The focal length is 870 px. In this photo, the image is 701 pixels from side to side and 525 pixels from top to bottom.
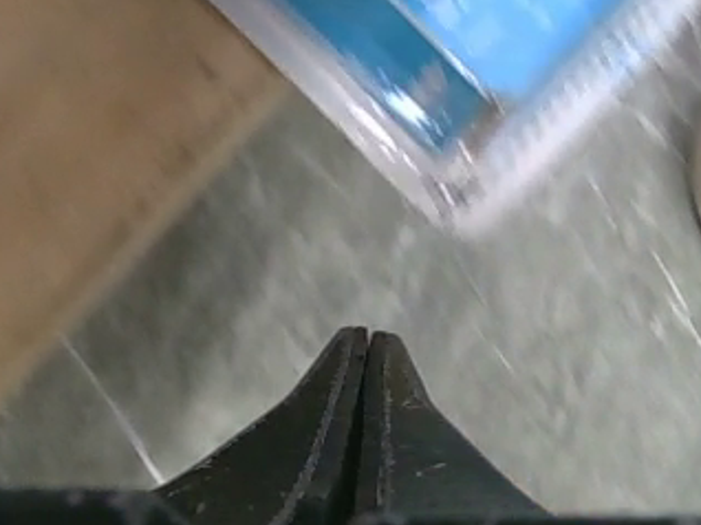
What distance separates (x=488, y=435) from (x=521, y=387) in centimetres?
2.6

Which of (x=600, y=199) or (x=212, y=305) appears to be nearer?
(x=212, y=305)

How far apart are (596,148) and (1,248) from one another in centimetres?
32.3

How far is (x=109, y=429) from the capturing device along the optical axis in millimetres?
329

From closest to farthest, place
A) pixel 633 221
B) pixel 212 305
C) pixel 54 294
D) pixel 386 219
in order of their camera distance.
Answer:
pixel 54 294 → pixel 212 305 → pixel 386 219 → pixel 633 221

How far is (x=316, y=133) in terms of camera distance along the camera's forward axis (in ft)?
1.222

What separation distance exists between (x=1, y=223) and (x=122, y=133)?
0.073ft

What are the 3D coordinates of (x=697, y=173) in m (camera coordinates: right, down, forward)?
(0.161, -0.041, 0.389)

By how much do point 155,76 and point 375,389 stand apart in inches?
2.47

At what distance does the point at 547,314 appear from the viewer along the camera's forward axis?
37.5 centimetres

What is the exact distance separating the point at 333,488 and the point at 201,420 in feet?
0.861

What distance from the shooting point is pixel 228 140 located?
14.1 cm

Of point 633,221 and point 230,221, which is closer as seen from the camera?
point 230,221

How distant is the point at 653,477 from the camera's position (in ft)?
1.204

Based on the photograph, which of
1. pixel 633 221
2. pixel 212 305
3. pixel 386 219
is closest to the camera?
pixel 212 305

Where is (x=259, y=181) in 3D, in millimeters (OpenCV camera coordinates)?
(-37, -34, 362)

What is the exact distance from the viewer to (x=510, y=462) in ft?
1.168

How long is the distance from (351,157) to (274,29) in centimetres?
23.1

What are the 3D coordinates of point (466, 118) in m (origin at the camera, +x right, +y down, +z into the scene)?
(0.019, -0.024, 0.140)

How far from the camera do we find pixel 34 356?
0.420 ft

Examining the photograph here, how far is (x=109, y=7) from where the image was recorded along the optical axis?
0.139 metres

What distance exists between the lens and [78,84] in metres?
0.135

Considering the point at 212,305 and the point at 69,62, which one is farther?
the point at 212,305
